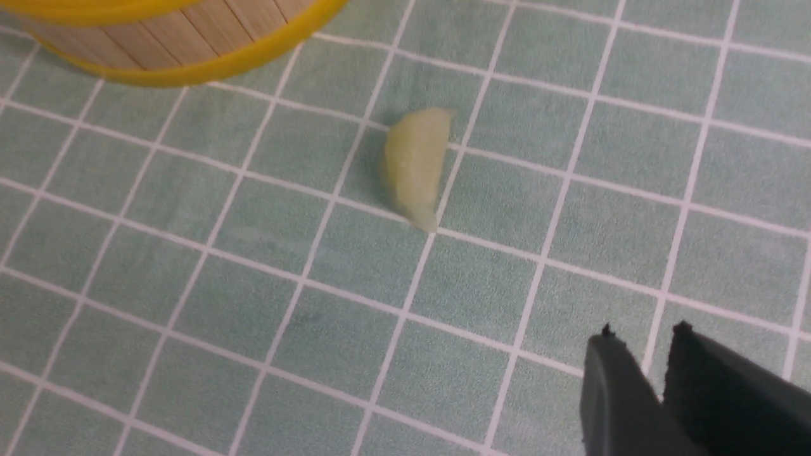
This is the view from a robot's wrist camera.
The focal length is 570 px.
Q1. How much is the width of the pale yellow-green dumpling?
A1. 1.0 inches.

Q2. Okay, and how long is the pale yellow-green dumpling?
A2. 1.9 inches.

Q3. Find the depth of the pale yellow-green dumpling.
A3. 9.6 inches.

